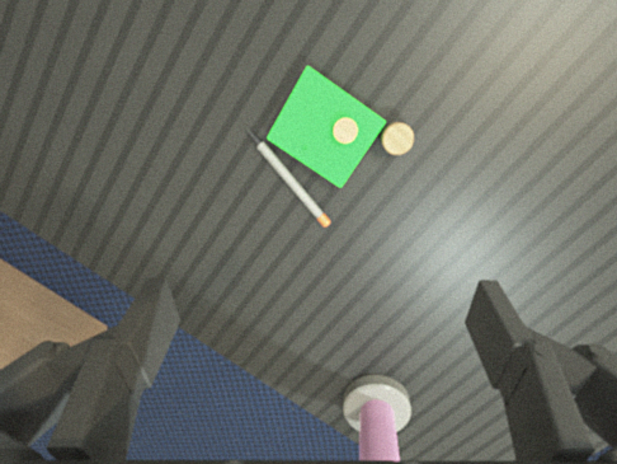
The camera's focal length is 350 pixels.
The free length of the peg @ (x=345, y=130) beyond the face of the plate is 0.9 centimetres.
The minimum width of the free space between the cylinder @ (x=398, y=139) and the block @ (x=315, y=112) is 0.5 centimetres.
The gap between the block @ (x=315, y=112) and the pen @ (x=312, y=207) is 1.0 centimetres.
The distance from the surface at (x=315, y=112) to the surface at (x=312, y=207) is 9.9 centimetres.
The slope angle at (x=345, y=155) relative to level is 0 degrees.
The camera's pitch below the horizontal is 69 degrees.
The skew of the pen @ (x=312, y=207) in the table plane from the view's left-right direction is 49 degrees.
